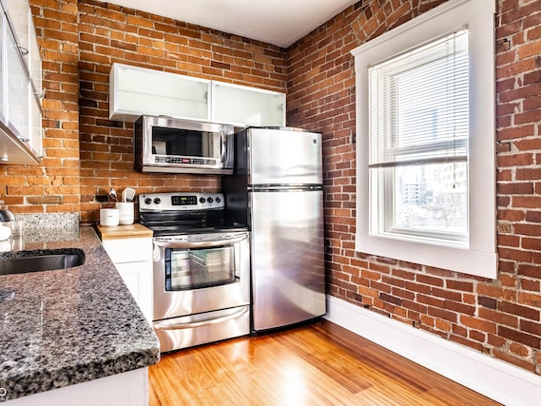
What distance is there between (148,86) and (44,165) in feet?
3.08

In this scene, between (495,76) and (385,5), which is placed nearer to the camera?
(495,76)

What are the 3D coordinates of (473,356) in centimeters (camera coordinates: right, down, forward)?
(115, 86, 196)

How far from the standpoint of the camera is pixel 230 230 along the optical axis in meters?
2.72

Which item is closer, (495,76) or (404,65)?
(495,76)

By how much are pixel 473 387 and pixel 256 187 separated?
1889 millimetres

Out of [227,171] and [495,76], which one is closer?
[495,76]

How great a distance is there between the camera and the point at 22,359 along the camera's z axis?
57 cm

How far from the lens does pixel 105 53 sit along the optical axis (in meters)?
2.92

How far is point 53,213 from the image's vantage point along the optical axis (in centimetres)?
257

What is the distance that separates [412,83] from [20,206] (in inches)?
110

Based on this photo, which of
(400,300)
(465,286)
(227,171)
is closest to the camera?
(465,286)

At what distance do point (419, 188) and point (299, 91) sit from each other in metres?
1.66

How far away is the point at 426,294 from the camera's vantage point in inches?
88.5

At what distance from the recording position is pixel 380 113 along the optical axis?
2620 millimetres

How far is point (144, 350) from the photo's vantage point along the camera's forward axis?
0.61m

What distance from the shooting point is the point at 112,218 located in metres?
2.68

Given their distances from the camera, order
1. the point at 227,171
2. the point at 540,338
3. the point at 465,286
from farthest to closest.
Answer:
the point at 227,171, the point at 465,286, the point at 540,338

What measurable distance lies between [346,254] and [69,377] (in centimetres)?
255

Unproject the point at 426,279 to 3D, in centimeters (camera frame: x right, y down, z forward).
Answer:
(100, 49, 225)

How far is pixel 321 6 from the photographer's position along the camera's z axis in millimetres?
2844

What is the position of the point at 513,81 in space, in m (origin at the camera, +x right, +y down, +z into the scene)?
(1.24, -0.62, 1.77)

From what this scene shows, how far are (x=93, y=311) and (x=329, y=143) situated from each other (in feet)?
8.42
